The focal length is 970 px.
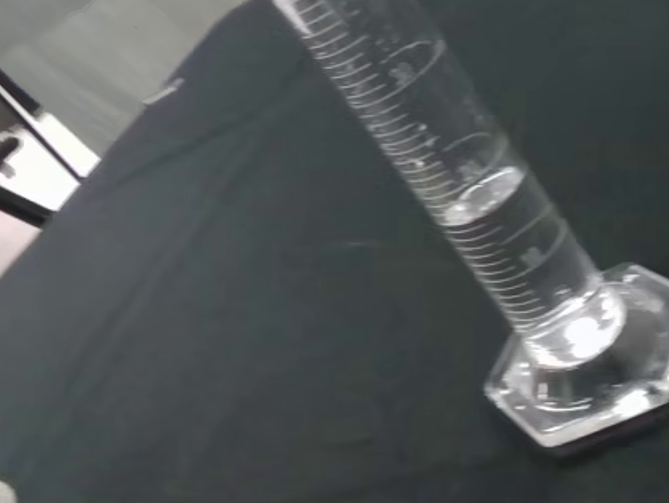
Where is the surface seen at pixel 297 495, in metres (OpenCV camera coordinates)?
(-0.011, 0.075, 0.305)

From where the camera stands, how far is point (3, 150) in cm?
401.6

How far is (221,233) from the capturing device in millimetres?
523

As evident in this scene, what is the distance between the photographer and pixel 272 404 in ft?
1.169

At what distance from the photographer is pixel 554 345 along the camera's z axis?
25.5cm

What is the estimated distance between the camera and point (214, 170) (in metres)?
0.616

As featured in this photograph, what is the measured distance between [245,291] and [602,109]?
0.584 ft

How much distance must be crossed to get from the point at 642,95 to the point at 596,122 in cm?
1.9

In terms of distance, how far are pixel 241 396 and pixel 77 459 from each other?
0.093m

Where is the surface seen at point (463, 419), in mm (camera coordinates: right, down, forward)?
(38, 49, 284)

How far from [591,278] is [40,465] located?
0.284 meters

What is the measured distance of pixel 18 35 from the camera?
242.6 cm

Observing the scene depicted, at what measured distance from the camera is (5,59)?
2.499 m

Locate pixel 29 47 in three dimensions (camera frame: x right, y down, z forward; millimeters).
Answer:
(-752, -507, 2446)

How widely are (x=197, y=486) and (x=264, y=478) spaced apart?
0.112ft

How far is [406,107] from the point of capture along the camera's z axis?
21.9 cm

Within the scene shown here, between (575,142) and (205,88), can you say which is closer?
(575,142)

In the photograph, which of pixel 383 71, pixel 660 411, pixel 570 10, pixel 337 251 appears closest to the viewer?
pixel 383 71

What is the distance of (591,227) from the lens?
317mm

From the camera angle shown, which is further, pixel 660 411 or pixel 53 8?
pixel 53 8

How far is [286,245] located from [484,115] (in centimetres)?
23.7

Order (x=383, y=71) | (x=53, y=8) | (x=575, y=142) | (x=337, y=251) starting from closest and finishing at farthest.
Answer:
(x=383, y=71) → (x=575, y=142) → (x=337, y=251) → (x=53, y=8)

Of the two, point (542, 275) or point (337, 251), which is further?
point (337, 251)
